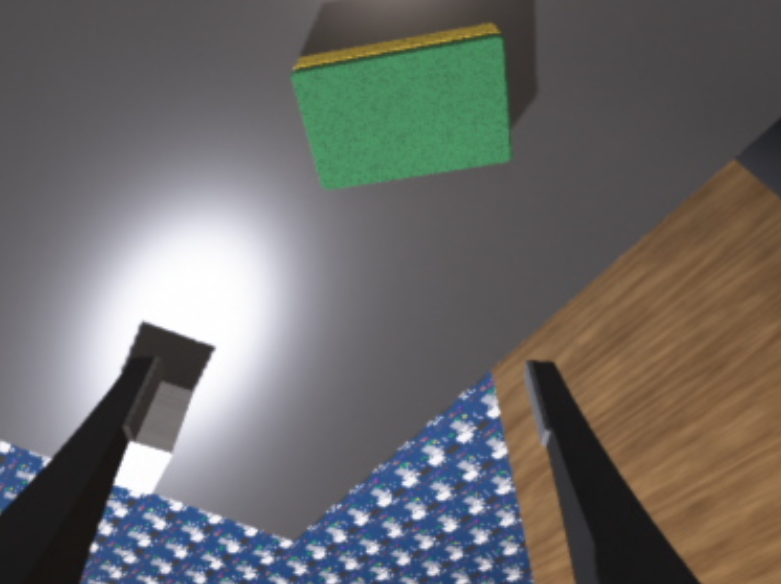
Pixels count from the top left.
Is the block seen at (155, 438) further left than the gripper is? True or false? True
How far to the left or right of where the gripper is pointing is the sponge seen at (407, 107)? 1.9 cm right
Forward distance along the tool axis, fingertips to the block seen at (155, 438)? About 13.7 cm
